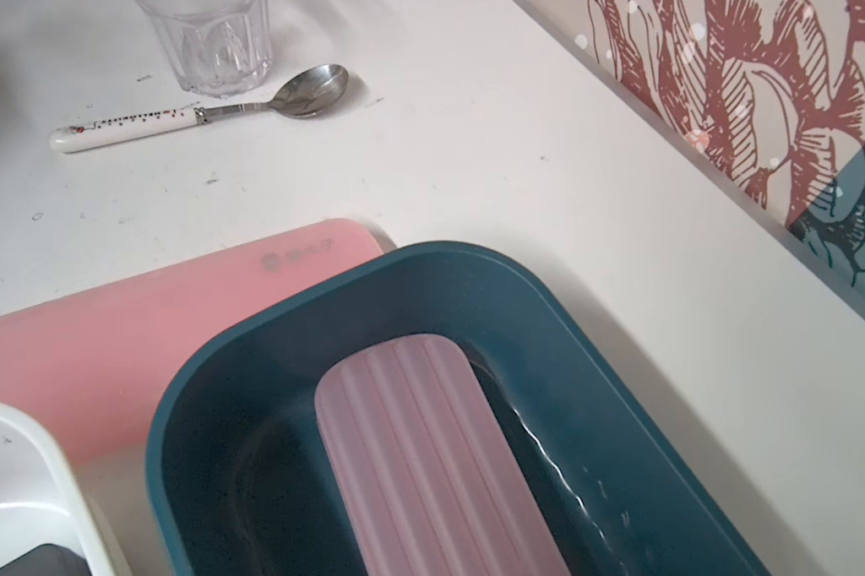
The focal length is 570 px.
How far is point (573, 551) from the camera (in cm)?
24.8
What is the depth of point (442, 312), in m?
0.267
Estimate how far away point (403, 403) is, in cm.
25.2
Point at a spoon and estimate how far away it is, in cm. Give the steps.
Position in the image: (315, 89)
Edge pixels: (60, 152), (348, 83)
Span in pixels = sqrt((348 - 60)**2 + (152 - 83)**2) = 296 px
True span ~ 17.4 cm
Distance from the camera = focal length * true span / span in pixels = 570 * 17.4 / 296 = 33.5 cm
